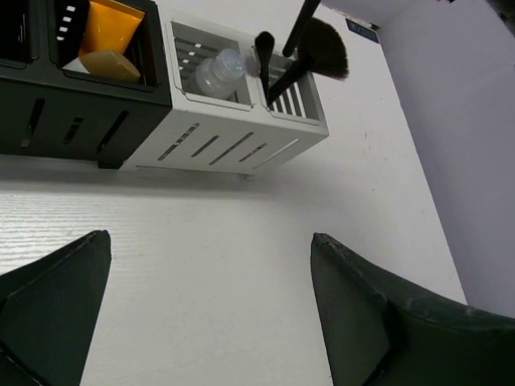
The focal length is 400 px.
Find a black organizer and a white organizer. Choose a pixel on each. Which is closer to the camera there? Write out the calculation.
Black organizer: pixel (7, 100), depth ~ 26.5 cm
White organizer: pixel (235, 135), depth ~ 38.0 cm
Depths: 26.5 < 38.0
Answer: black organizer
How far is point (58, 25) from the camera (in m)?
0.321
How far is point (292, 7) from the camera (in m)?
0.721
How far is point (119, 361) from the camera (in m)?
0.351
